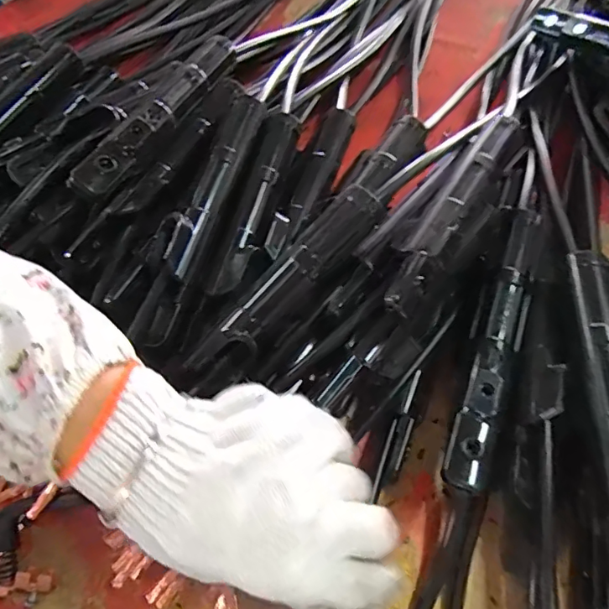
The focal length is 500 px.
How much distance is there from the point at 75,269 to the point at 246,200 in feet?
0.407

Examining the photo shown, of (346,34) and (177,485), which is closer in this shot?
(177,485)

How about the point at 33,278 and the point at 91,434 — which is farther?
the point at 33,278

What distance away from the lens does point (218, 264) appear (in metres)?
0.325

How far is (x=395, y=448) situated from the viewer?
0.325 meters

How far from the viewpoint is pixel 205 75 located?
0.383m

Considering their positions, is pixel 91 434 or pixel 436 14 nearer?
pixel 91 434

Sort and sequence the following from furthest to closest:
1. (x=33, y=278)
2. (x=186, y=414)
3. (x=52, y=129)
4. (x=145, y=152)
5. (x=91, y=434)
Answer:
(x=52, y=129) > (x=145, y=152) > (x=33, y=278) > (x=186, y=414) > (x=91, y=434)

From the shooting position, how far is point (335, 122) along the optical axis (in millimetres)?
399

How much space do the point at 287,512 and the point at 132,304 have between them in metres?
0.175

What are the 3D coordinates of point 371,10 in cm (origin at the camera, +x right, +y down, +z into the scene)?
(7.4, -33.2, 56.2)

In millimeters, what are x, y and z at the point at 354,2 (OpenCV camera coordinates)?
(56, -341, 559)

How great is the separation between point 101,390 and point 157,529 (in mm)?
62

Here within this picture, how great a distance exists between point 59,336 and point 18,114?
0.770 ft

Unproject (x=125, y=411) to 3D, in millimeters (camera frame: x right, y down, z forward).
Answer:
(-76, 45, 209)

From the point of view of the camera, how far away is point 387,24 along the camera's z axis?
561 mm

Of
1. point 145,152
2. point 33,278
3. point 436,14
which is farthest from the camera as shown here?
point 436,14

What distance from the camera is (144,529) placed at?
0.205 meters

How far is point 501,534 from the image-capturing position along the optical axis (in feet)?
1.070

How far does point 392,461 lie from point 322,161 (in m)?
0.223

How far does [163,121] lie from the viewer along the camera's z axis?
1.137ft

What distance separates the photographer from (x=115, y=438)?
204 millimetres

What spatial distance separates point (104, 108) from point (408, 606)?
39.2 centimetres
